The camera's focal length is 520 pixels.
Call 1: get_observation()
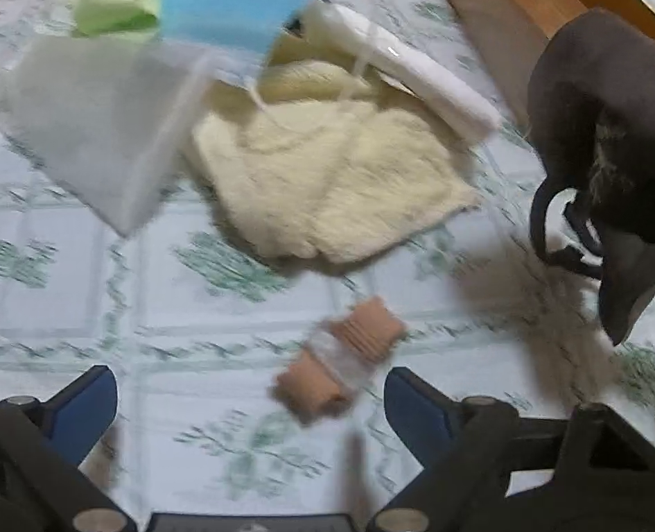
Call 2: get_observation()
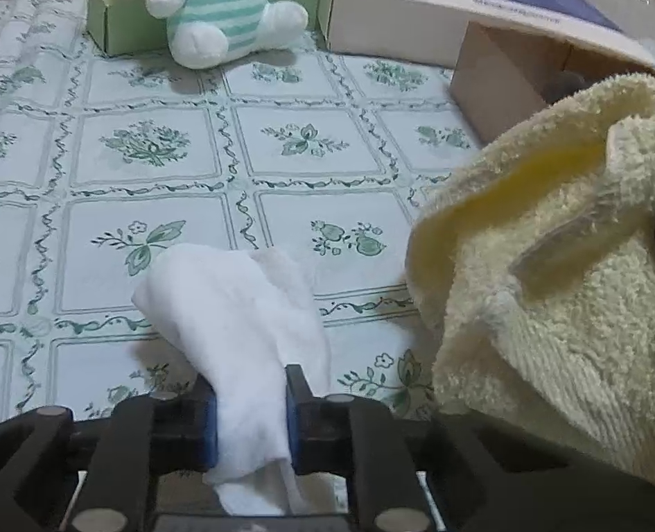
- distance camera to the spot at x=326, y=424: 0.102 m.
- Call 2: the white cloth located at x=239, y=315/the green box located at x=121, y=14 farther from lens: The green box.
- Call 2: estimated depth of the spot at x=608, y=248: 0.130 m.
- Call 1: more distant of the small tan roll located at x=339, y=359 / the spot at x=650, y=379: The spot at x=650, y=379.
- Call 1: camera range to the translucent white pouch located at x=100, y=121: 0.227 m.
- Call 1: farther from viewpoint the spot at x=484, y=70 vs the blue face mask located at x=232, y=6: The spot at x=484, y=70.
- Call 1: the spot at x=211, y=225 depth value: 0.235 m.
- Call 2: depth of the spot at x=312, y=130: 0.323 m.
